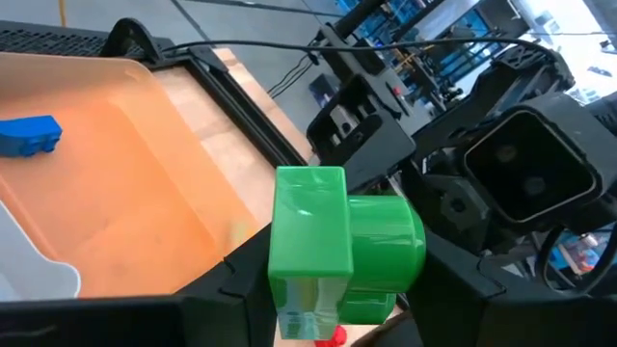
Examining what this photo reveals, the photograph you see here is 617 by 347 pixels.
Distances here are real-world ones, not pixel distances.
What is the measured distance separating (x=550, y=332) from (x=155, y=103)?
416 mm

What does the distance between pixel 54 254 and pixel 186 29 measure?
230.6 cm

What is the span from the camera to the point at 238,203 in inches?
14.57

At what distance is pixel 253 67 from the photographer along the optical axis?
101.14 inches

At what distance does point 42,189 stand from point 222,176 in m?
0.165

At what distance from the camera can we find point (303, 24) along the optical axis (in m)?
4.237

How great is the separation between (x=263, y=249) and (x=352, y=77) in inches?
5.39

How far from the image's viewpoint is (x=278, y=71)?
2.863m

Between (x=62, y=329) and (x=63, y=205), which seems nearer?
(x=62, y=329)

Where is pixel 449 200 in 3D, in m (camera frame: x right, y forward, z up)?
(0.072, 0.163, -0.013)

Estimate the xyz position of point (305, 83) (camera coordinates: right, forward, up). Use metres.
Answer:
(-0.063, 3.293, 0.984)

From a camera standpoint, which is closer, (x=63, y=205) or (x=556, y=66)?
(x=63, y=205)

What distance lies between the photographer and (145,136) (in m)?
0.391

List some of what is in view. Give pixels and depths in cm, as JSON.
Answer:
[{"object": "orange bin", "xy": [125, 193], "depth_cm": 33.8}]

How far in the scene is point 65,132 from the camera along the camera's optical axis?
32.3cm

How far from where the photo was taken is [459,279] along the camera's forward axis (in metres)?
0.066

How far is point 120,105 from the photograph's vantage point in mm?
387

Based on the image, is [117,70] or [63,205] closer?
[63,205]
